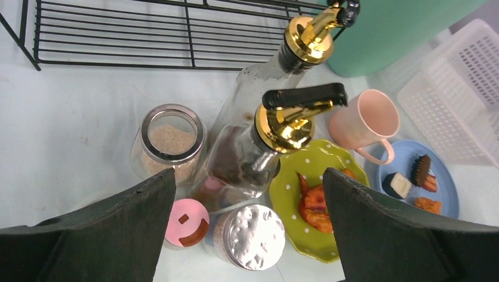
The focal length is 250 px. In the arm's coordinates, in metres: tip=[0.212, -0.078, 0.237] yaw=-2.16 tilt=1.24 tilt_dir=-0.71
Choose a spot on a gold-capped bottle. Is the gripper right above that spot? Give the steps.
Gold-capped bottle: at (305, 50)
Spot straight below the gripper: (223, 191)
Error right in the picture ≈ 0.031 m
Error up in the picture ≈ 0.078 m
Picture right, in the arm's axes = (cos(yaw), sin(yaw)) = (cos(-2.16), sin(-2.16)) = (-0.556, -0.831)
Picture up, in the arm's axes = (-sin(yaw), cos(yaw)) = (0.831, -0.556)
Move = error right × picture right + error up × picture up = 0.031 × (-0.556, -0.831) + 0.078 × (0.831, -0.556) = (0.048, -0.069) m
Goal = tip + move = (0.212, -0.078) + (0.048, -0.069) = (0.260, -0.147) m
Distance to move = √(0.048² + (-0.069)²) = 0.084 m
Lined up (within 0.02 m)? 0.084 ≥ 0.02, so no
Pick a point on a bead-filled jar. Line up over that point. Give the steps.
Bead-filled jar: at (170, 137)
Spot straight below the gripper: (223, 191)
Error right in the picture ≈ -0.048 m
Error up in the picture ≈ 0.080 m
Picture right, in the arm's axes = (cos(yaw), sin(yaw)) = (cos(-2.16), sin(-2.16)) = (-0.556, -0.831)
Picture up, in the arm's axes = (-sin(yaw), cos(yaw)) = (0.831, -0.556)
Move = error right × picture right + error up × picture up = -0.048 × (-0.556, -0.831) + 0.080 × (0.831, -0.556) = (0.093, -0.005) m
Goal = tip + move = (0.212, -0.078) + (0.093, -0.005) = (0.305, -0.083) m
Distance to move = √(0.093² + (-0.005)²) = 0.093 m
Lined up to begin with (within 0.02 m)? 0.093 ≥ 0.02, so no
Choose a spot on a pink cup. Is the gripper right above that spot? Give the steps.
Pink cup: at (352, 133)
Spot straight below the gripper: (223, 191)
Error right in the picture ≈ 0.244 m
Error up in the picture ≈ 0.124 m
Picture right, in the arm's axes = (cos(yaw), sin(yaw)) = (cos(-2.16), sin(-2.16)) = (-0.556, -0.831)
Picture up, in the arm's axes = (-sin(yaw), cos(yaw)) = (0.831, -0.556)
Move = error right × picture right + error up × picture up = 0.244 × (-0.556, -0.831) + 0.124 × (0.831, -0.556) = (-0.033, -0.272) m
Goal = tip + move = (0.212, -0.078) + (-0.033, -0.272) = (0.179, -0.350) m
Distance to move = √((-0.033)² + (-0.272)²) = 0.274 m
Lined up (within 0.02 m)? 0.274 ≥ 0.02, so no
